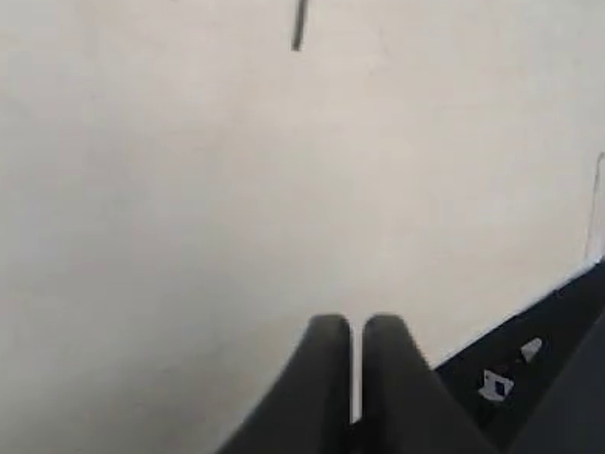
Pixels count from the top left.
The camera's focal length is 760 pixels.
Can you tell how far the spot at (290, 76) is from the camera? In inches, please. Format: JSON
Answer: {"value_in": 9.1}
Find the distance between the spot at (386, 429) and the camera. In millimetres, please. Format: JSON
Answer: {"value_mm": 86}
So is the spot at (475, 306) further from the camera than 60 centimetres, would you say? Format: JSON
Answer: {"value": false}
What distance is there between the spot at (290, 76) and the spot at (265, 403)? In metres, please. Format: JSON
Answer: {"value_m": 0.156}
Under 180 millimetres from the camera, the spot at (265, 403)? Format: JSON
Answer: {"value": true}
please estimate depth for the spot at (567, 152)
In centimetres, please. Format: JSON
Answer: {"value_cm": 40.2}
